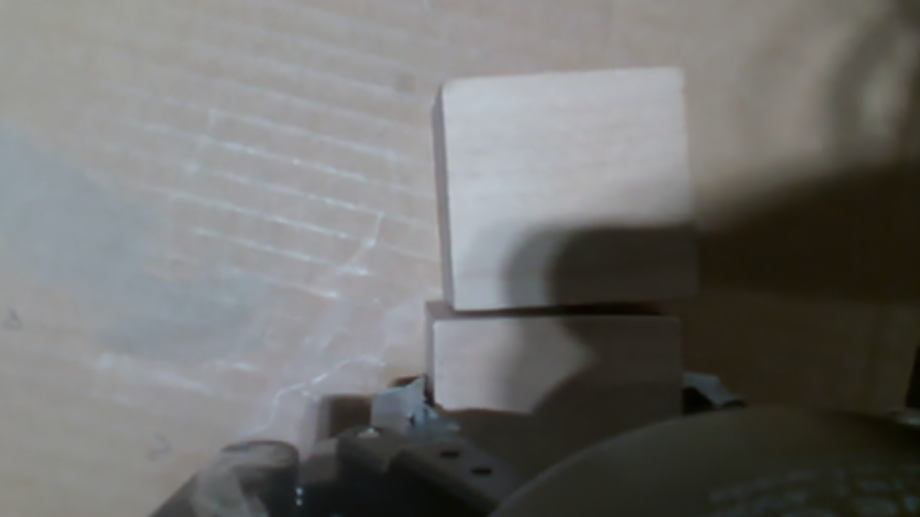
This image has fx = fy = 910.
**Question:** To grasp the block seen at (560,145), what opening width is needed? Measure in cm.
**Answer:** roughly 5.2 cm

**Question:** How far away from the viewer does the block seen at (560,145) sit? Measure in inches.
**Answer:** roughly 7.4 in

